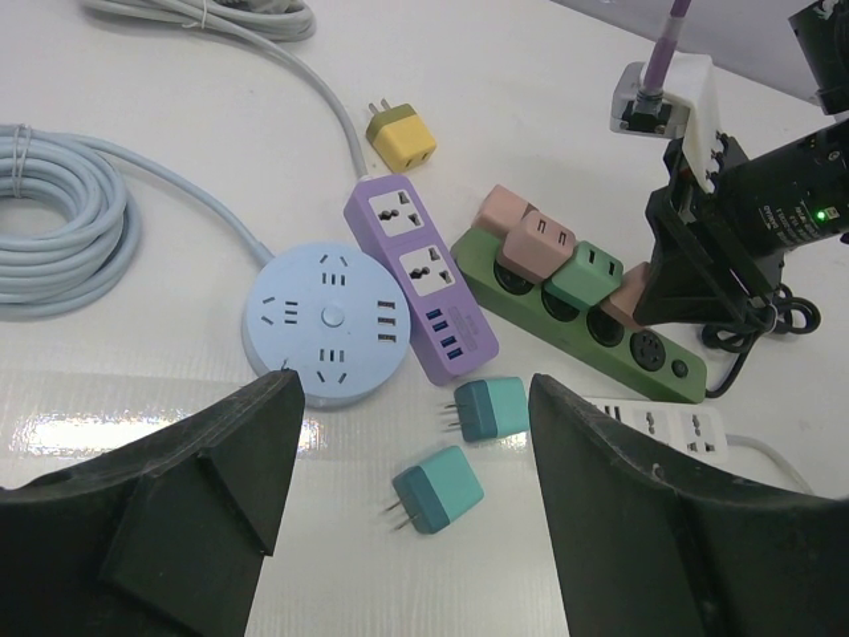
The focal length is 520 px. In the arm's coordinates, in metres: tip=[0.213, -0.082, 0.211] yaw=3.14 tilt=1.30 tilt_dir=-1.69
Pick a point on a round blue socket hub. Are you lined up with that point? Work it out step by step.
Round blue socket hub: at (325, 317)
Where the gripper would land if lowered straight down: (301, 462)
Gap right in the picture ≈ 0.002 m
Gap up in the picture ≈ 0.088 m
Picture right, in the arm's axes = (cos(yaw), sin(yaw)) = (cos(3.14), sin(3.14)) = (-1.000, 0.002)
Picture up, in the arm's axes = (-sin(yaw), cos(yaw)) = (-0.002, -1.000)
Move = gap right * picture right + gap up * picture up = 0.002 * (-1.000, 0.002) + 0.088 * (-0.002, -1.000) = (-0.002, -0.088) m
New position = tip + move = (0.213, -0.082) + (-0.002, -0.088) = (0.211, -0.170) m
Length of the move = sqrt((-0.002)^2 + (-0.088)^2) = 0.088 m
Lined up (within 0.02 m)? 0.088 >= 0.02, so no
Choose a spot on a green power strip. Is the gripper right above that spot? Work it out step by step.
Green power strip: at (670, 374)
Where the gripper would land if lowered straight down: (301, 462)
Gap right in the picture ≈ 0.294 m
Gap up in the picture ≈ 0.084 m
Picture right, in the arm's axes = (cos(yaw), sin(yaw)) = (cos(3.14), sin(3.14)) = (-1.000, 0.002)
Picture up, in the arm's axes = (-sin(yaw), cos(yaw)) = (-0.002, -1.000)
Move = gap right * picture right + gap up * picture up = 0.294 * (-1.000, 0.002) + 0.084 * (-0.002, -1.000) = (-0.294, -0.083) m
New position = tip + move = (0.213, -0.082) + (-0.294, -0.083) = (-0.081, -0.165) m
Length of the move = sqrt((-0.294)^2 + (-0.083)^2) = 0.305 m
Lined up (within 0.02 m)? 0.305 >= 0.02, so no
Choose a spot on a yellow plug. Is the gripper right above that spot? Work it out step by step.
Yellow plug: at (399, 136)
Where the gripper would land if lowered straight down: (301, 462)
Gap right in the picture ≈ 0.048 m
Gap up in the picture ≈ 0.255 m
Picture right, in the arm's axes = (cos(yaw), sin(yaw)) = (cos(3.14), sin(3.14)) = (-1.000, 0.002)
Picture up, in the arm's axes = (-sin(yaw), cos(yaw)) = (-0.002, -1.000)
Move = gap right * picture right + gap up * picture up = 0.048 * (-1.000, 0.002) + 0.255 * (-0.002, -1.000) = (-0.049, -0.255) m
New position = tip + move = (0.213, -0.082) + (-0.049, -0.255) = (0.164, -0.337) m
Length of the move = sqrt((-0.049)^2 + (-0.255)^2) = 0.260 m
Lined up (within 0.02 m)? 0.260 >= 0.02, so no
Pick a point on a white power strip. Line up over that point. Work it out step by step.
White power strip: at (691, 430)
Where the gripper would land if lowered straight down: (301, 462)
Gap right in the picture ≈ 0.306 m
Gap up in the picture ≈ 0.038 m
Picture right, in the arm's axes = (cos(yaw), sin(yaw)) = (cos(3.14), sin(3.14)) = (-1.000, 0.002)
Picture up, in the arm's axes = (-sin(yaw), cos(yaw)) = (-0.002, -1.000)
Move = gap right * picture right + gap up * picture up = 0.306 * (-1.000, 0.002) + 0.038 * (-0.002, -1.000) = (-0.306, -0.037) m
New position = tip + move = (0.213, -0.082) + (-0.306, -0.037) = (-0.093, -0.119) m
Length of the move = sqrt((-0.306)^2 + (-0.037)^2) = 0.308 m
Lined up before moving (within 0.02 m)? 0.308 >= 0.02, so no
